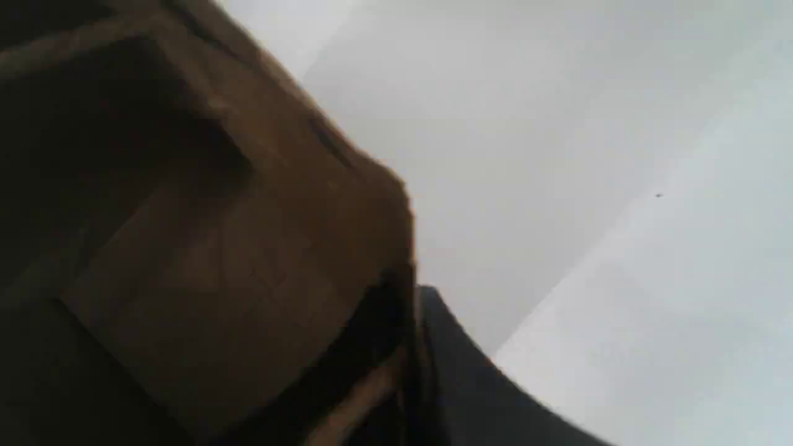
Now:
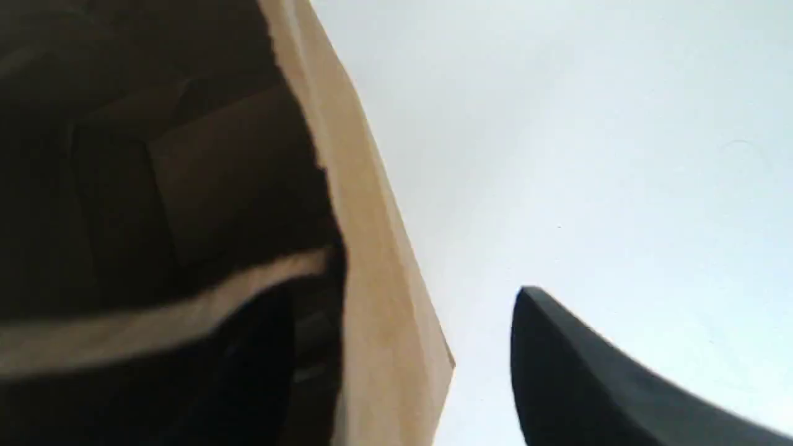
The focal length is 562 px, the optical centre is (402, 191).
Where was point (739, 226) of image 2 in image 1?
out of view
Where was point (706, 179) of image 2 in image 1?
out of view
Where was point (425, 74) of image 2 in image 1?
[754, 115]
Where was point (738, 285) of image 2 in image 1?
out of view
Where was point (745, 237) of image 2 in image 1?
out of view
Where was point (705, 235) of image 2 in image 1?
out of view
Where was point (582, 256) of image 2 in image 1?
out of view
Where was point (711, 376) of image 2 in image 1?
out of view
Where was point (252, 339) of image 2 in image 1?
on the gripper
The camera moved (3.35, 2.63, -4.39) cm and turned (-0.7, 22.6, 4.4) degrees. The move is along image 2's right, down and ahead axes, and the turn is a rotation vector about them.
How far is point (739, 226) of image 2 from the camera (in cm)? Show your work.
In image 1: out of view, so can't triangulate
Depth ≈ 32.3 cm
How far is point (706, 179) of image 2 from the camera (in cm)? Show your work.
In image 1: out of view, so can't triangulate
Depth ≈ 32.8 cm
